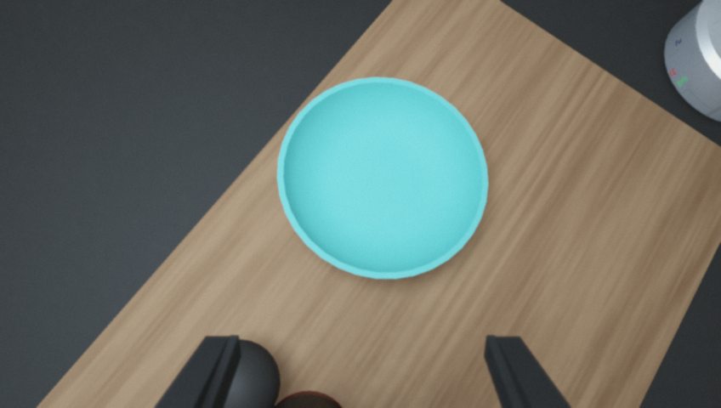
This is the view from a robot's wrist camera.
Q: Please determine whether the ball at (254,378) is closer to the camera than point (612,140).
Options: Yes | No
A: Yes
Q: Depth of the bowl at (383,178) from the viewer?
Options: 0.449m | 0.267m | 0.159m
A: 0.267m
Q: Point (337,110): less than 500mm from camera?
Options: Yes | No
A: Yes
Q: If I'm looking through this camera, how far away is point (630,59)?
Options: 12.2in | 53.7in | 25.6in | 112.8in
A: 12.2in
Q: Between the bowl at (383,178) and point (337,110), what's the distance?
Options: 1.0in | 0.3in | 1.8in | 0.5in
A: 1.8in
